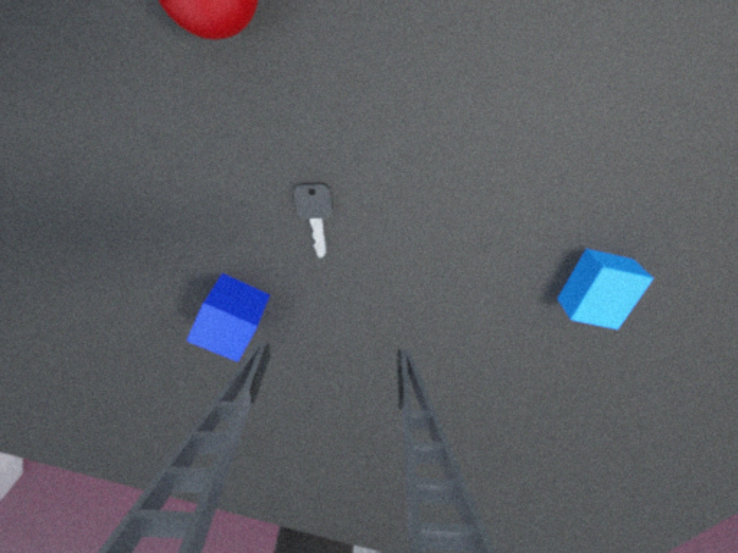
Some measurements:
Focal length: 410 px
> Now find how far the block @ column 603, row 288 is from the cube @ column 228, row 317. (Unit: millimetres) Tell me briefly.
Best guess: 210 mm.
> depth of the point at column 129, row 350
(Unit: millimetres) Tell me briefly.
292 mm.
> Tell me the distance from the viewpoint to the point at column 666, row 84. (Unit: millimetres) Tell me briefly.
Around 194 mm.
> I want to know how far the cube @ column 228, row 317 is from the camera. (Unit: millimetres) Answer in a sentence.
It's about 234 mm away.
> Looking at this photo, what's the depth of the block @ column 603, row 288 (millimetres)? Answer in a sentence.
It's 229 mm away.
> depth of the key @ column 314, row 209
(Unit: millimetres) Answer in a sentence.
The key @ column 314, row 209 sits about 228 mm away.
> How distant is the key @ column 314, row 209 from the point at column 290, row 336 (millimetres)? Tell me briefly.
Estimated: 97 mm.
> I'd like the distance from the camera to the point at column 444, row 320. (Unit: millimetres) Tell me briefly.
Roughly 271 mm from the viewpoint.
